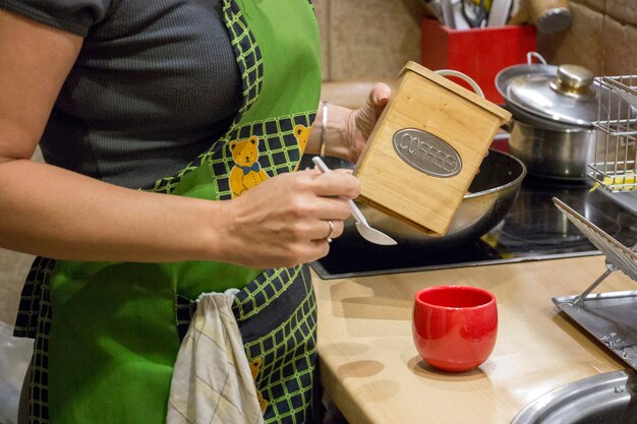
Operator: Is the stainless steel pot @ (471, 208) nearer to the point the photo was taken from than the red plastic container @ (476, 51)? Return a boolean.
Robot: True
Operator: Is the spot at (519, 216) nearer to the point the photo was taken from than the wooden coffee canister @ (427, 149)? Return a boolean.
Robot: False
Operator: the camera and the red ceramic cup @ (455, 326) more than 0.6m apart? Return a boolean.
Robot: True
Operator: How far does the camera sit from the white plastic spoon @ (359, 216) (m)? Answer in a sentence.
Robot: The white plastic spoon @ (359, 216) is at a depth of 1.495m.
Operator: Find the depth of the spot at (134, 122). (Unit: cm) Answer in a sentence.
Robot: The estimated depth of the spot at (134, 122) from the camera is 149.8cm.
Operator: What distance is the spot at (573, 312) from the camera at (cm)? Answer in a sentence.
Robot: The spot at (573, 312) has a depth from the camera of 165.7cm.
